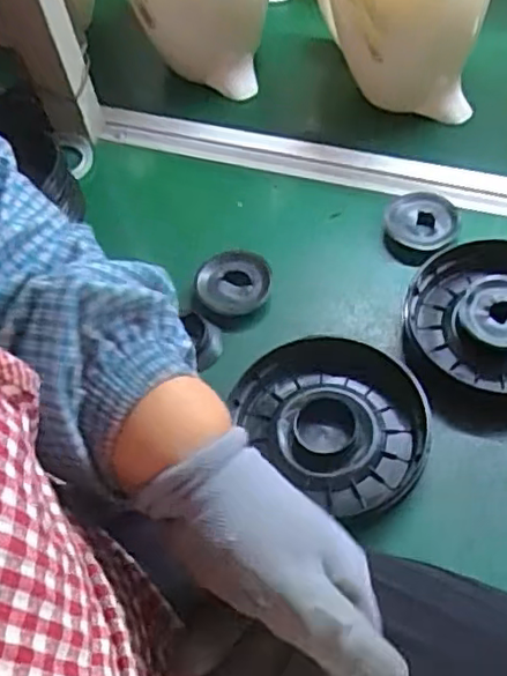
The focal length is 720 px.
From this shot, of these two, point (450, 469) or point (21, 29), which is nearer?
point (450, 469)

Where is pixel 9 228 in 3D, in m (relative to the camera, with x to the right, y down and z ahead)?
(-0.106, -0.047, 0.327)

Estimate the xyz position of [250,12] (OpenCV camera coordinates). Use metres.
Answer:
(-0.002, -0.287, 0.659)

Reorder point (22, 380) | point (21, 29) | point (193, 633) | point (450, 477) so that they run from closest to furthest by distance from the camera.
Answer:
point (22, 380)
point (193, 633)
point (450, 477)
point (21, 29)

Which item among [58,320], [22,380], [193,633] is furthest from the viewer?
[193,633]

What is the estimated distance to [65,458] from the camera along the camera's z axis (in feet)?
1.04

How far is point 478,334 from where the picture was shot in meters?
0.52

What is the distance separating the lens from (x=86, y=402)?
1.035ft

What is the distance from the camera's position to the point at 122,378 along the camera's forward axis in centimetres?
31.6

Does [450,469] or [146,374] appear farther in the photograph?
[450,469]

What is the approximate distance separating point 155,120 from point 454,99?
0.27 m

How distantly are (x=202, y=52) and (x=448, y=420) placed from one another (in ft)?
1.25

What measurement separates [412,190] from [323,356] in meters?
0.19

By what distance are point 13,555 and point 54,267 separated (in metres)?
0.14

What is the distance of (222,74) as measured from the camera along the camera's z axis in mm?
670

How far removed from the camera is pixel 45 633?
0.23 meters

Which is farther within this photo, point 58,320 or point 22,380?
point 58,320

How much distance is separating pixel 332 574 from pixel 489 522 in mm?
221

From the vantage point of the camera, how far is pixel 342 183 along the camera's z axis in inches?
25.29

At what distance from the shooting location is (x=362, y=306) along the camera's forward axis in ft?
1.84

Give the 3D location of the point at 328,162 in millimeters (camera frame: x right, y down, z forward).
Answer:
(67, -154, 643)

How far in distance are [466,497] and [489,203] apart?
0.26 m

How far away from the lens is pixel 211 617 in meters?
0.35
